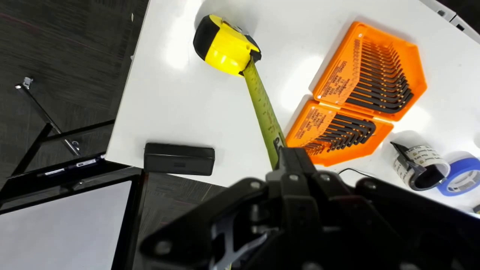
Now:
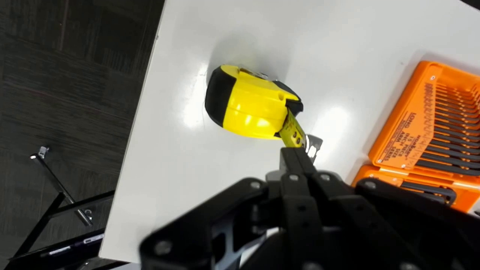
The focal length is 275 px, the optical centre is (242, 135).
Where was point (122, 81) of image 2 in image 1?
[106, 15]
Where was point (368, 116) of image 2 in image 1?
[314, 62]
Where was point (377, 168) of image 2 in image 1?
[317, 102]
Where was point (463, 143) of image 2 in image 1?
[382, 87]
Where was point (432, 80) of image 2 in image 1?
[360, 37]
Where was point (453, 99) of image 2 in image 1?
[375, 53]
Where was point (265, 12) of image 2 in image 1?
out of view
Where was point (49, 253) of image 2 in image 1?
[45, 174]
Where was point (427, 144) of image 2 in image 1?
[354, 86]
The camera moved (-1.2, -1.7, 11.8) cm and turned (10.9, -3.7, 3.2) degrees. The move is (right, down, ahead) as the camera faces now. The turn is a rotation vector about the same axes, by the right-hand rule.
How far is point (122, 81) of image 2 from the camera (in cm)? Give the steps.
Same point in image 1: (106, 15)
Lens distortion: small
Without the rotation = (106, 15) rotated by (-10.9, 3.7, -3.2) degrees = (130, 82)
Parallax in x = 130 − 122 = 8 px, too small to triangulate
Estimated depth ≈ 133.2 cm
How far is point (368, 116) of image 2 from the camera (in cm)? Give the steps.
Same point in image 1: (314, 62)
Lens distortion: small
Without the rotation = (314, 62) rotated by (-10.9, 3.7, -3.2) degrees = (328, 111)
Parallax in x = 328 − 368 = -40 px
Pixels from centre = 328 − 242 = 86 px
Depth = (focal length × move right − pixels from centre × move ahead) / parallax = (275 × (-1.2) − 86 × 11.8) / (-40) = (-330 − 1014.8) / (-40) = -1344.8 / (-40) = 33.6 cm
